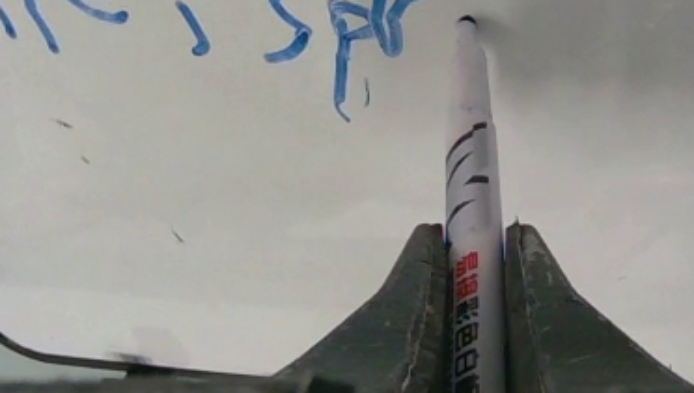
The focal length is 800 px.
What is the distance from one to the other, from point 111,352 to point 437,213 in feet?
0.55

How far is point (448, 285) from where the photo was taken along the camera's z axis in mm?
108

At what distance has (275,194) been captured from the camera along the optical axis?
9.28 inches

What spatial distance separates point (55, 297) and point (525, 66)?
0.20 metres

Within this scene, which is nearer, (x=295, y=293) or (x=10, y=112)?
(x=10, y=112)

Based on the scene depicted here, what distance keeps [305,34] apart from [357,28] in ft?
0.04

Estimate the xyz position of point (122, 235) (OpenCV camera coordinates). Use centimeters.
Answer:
(-6.9, 1.2, 27.0)

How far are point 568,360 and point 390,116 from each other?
0.411 feet

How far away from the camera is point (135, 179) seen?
24.7 cm

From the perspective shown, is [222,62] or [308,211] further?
[308,211]

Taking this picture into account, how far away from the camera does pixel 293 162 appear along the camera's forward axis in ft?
0.73

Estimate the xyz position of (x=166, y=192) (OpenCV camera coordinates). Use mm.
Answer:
(-51, -1, 248)

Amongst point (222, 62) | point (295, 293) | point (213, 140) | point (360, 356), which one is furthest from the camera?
point (295, 293)

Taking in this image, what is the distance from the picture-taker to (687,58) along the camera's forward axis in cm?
16.4

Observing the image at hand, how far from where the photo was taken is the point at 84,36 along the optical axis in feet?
0.69

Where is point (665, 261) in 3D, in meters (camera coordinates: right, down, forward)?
(0.087, 0.018, 0.210)

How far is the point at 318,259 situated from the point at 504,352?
161mm

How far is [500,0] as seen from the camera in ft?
0.55

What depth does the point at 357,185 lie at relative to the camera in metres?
0.22

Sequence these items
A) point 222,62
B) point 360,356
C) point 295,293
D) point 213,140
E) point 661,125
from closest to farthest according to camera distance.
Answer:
point 360,356 → point 661,125 → point 222,62 → point 213,140 → point 295,293

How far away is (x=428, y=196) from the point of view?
0.715ft

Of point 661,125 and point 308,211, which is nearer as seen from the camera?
point 661,125

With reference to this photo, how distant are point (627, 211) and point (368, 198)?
0.233 feet
